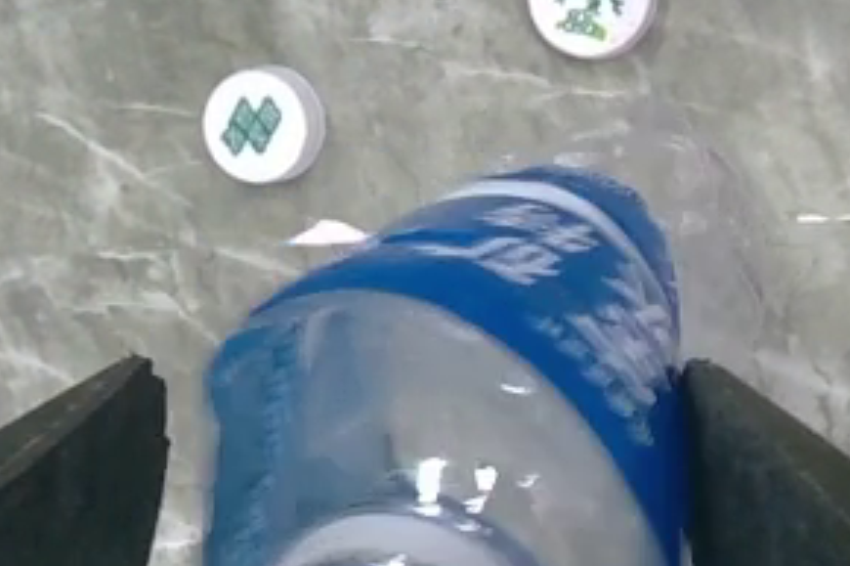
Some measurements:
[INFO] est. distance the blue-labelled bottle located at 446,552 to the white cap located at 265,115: 8in
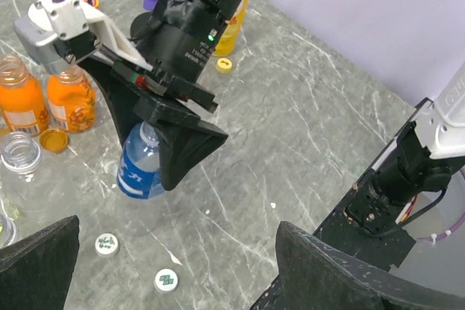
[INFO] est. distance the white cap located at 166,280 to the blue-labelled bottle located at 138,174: 7in
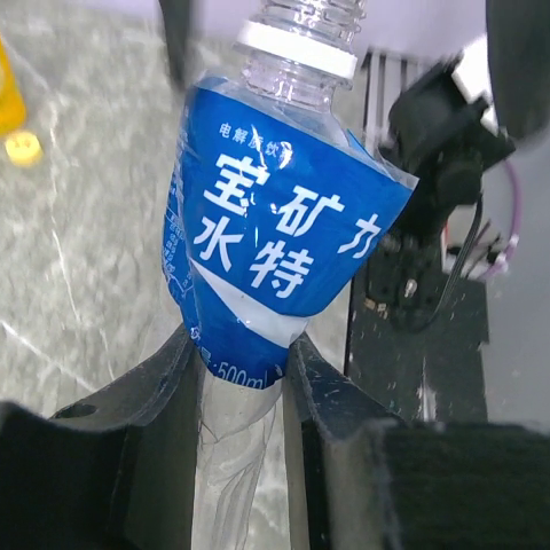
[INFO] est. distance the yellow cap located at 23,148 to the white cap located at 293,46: 16in
